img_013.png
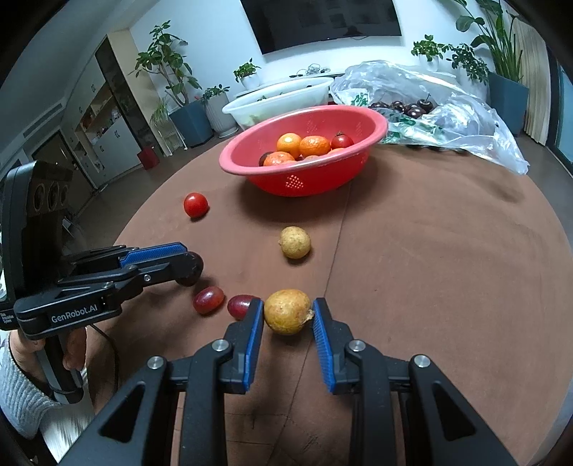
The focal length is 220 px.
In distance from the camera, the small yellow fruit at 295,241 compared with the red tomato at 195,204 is closer.
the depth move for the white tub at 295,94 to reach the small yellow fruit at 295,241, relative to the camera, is closer
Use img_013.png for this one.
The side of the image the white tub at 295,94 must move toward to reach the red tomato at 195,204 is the left.
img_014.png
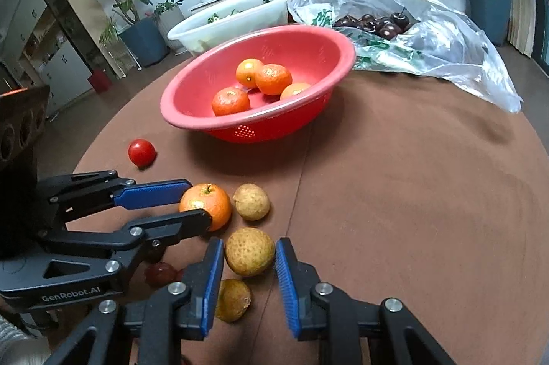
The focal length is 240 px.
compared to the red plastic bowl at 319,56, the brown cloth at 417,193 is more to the right in this shot.
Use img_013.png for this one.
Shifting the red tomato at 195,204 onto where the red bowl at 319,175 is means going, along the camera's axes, 141 millimetres to the right, 10 millimetres up and 67 millimetres back.
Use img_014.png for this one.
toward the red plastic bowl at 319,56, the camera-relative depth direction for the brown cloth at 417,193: farther
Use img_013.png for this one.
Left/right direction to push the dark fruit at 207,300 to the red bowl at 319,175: right.
